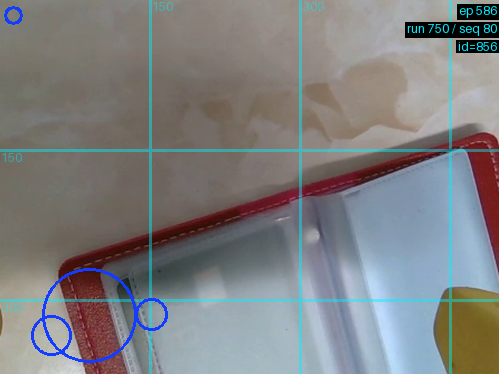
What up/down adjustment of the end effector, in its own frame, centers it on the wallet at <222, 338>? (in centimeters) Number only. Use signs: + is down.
+5
